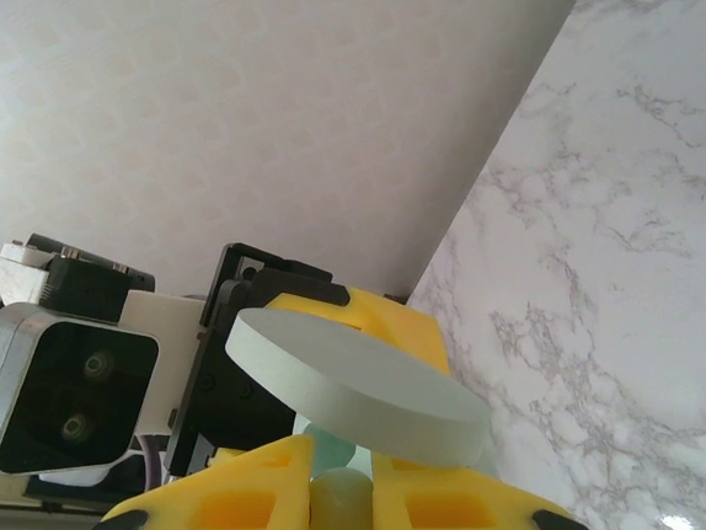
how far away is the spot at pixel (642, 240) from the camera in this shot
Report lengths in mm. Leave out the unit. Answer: 417
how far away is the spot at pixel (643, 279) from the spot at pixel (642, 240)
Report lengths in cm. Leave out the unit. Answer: 4
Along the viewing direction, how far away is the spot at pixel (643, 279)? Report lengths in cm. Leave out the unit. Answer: 41
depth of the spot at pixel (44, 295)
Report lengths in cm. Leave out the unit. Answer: 13
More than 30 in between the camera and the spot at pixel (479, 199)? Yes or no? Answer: No
